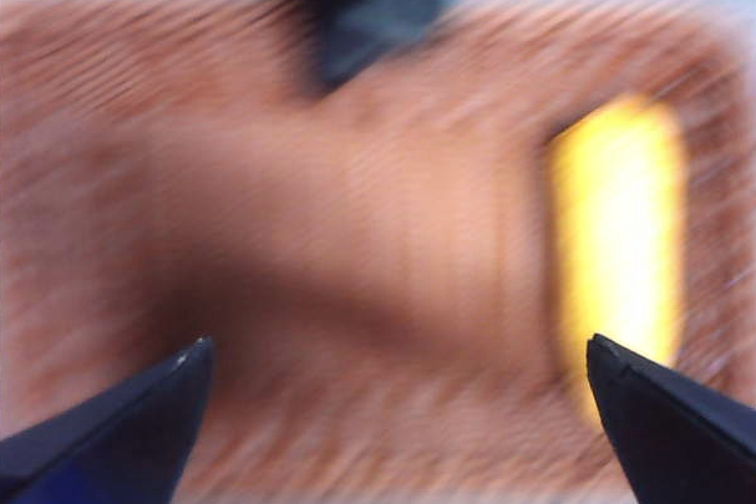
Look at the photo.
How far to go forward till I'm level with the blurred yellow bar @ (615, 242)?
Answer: Around 4.2 inches to go.
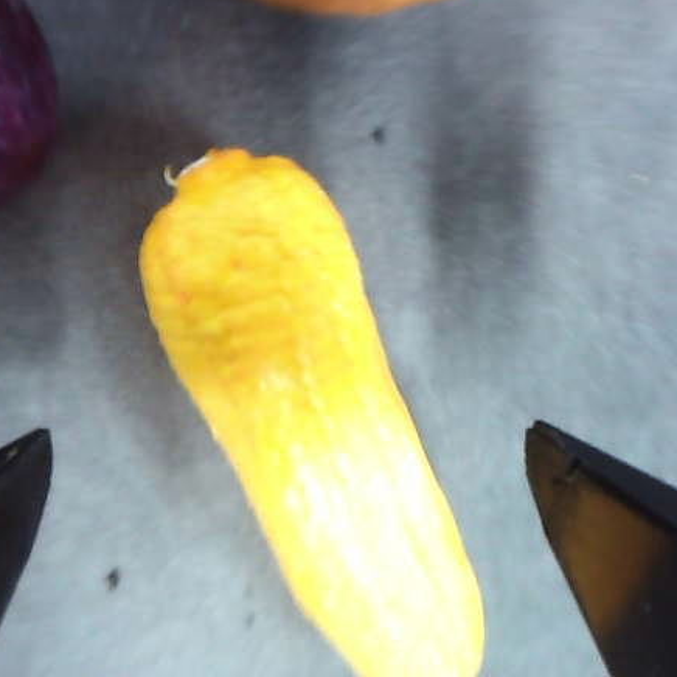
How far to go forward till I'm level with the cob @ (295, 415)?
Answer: Around 0.3 inches to go.
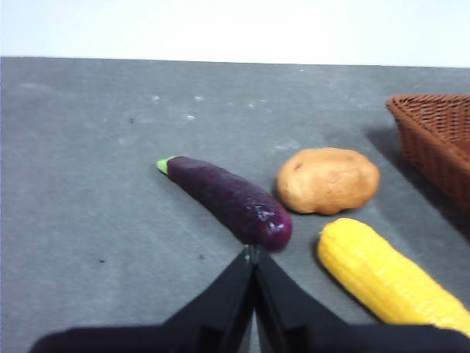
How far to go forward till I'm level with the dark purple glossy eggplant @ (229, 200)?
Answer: Around 6.0 inches to go.
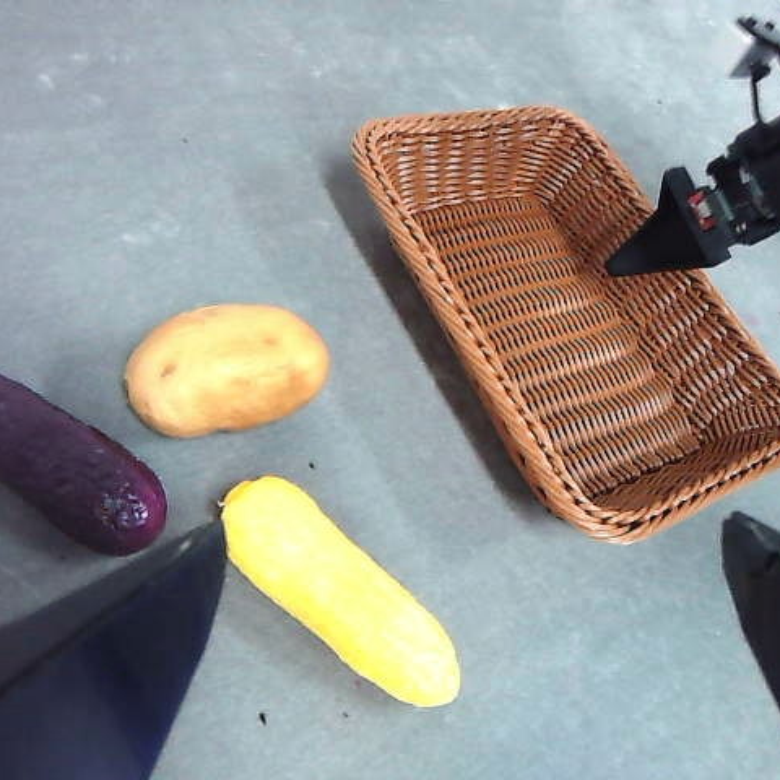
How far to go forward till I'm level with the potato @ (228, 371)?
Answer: Around 8.4 inches to go.
